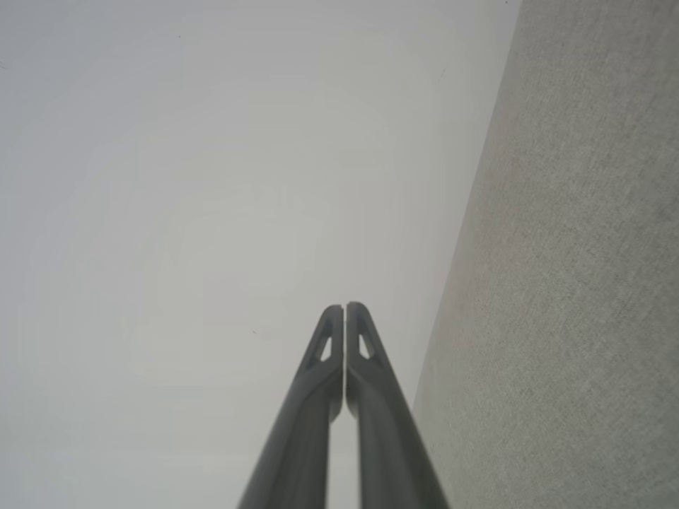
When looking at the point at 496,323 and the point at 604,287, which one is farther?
the point at 496,323

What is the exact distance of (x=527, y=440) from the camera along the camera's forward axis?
234 millimetres

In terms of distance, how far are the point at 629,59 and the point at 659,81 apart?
26 millimetres

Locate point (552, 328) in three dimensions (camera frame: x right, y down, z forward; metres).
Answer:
(0.130, 0.045, 0.210)

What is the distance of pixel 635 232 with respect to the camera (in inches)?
5.97

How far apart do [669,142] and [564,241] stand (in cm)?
7.6

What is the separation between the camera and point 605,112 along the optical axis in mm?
172

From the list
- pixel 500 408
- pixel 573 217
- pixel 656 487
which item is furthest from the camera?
pixel 500 408

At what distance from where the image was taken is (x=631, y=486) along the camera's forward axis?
0.494 feet

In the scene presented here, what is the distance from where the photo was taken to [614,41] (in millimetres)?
167

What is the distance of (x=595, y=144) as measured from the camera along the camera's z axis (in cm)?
17.9

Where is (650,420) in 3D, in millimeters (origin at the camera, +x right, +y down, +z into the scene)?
(132, 70, 142)

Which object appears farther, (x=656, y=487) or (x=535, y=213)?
(x=535, y=213)

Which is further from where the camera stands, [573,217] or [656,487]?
[573,217]

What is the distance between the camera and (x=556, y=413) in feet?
0.67

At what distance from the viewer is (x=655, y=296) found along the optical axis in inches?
5.55

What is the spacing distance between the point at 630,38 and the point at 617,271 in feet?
0.36

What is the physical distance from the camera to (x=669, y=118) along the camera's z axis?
0.14m

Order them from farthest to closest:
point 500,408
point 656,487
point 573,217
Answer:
point 500,408
point 573,217
point 656,487

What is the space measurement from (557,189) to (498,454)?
0.21 metres

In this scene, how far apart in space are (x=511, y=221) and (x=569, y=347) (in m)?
0.11

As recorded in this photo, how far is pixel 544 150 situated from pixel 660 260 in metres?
0.11

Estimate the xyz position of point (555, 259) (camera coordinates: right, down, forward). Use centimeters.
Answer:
(13.2, 0.3, 21.0)
